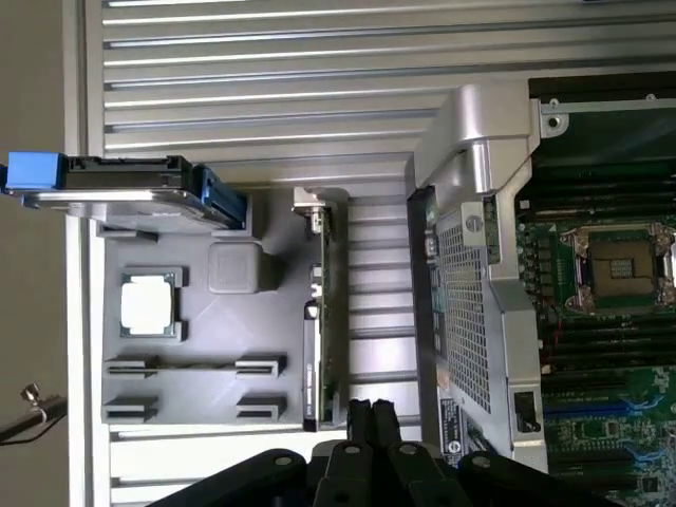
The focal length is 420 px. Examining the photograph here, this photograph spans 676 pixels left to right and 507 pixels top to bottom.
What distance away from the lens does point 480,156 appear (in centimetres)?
21.6

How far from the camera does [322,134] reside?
15.16 inches

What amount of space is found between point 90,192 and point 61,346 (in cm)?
126.6

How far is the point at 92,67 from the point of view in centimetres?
39.0

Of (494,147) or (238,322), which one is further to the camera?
(238,322)

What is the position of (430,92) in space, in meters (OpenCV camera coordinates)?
(0.087, -0.155, 0.386)

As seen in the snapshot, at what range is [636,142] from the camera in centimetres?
29.0

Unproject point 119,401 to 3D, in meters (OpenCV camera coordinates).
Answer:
(-0.184, 0.122, 0.350)

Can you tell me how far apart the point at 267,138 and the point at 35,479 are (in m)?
1.226

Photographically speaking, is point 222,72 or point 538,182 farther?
point 222,72

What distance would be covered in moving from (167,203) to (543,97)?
0.696ft

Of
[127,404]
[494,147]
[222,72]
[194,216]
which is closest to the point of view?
[494,147]

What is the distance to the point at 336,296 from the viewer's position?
0.371m

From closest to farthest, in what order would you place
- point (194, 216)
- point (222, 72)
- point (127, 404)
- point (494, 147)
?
point (494, 147), point (194, 216), point (127, 404), point (222, 72)

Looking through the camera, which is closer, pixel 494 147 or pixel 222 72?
pixel 494 147

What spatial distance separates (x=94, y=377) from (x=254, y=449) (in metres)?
0.159

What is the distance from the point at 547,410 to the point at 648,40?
1.172ft

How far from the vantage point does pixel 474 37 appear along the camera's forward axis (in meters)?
0.391

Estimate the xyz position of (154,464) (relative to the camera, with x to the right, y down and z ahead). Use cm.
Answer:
(-16.4, 18.5, 37.0)

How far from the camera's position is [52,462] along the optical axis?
3.512 ft

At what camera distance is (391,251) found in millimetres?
378

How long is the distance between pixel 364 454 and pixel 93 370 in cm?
35.7

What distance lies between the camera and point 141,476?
370 millimetres
